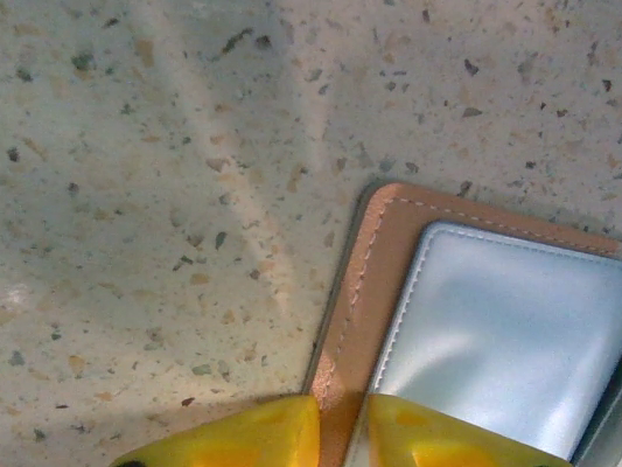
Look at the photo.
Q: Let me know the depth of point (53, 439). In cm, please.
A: Depth: 8.0cm.
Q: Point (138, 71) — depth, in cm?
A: The depth is 6.7cm.
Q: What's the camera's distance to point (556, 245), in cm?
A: Maybe 9.1cm.
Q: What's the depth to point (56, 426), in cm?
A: The depth is 7.9cm.
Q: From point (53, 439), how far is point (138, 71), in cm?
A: It's about 6.4cm.
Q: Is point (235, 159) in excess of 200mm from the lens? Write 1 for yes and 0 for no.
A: 0
